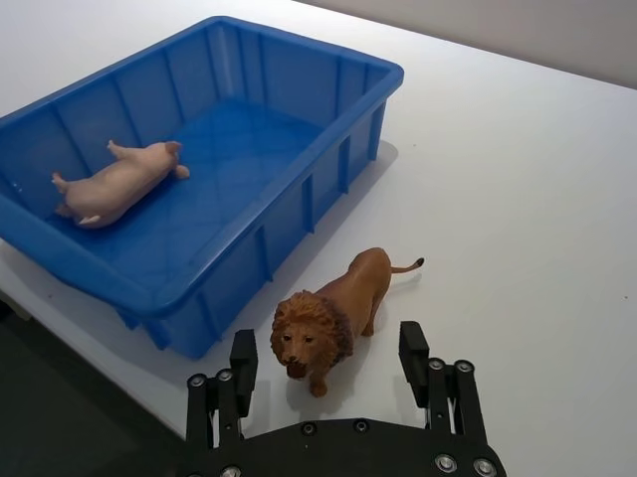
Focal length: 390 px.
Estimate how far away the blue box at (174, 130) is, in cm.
26.3
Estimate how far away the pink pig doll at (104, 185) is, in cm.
26.2
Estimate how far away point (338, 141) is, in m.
0.23
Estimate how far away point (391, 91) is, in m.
0.26
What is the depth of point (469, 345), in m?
0.22
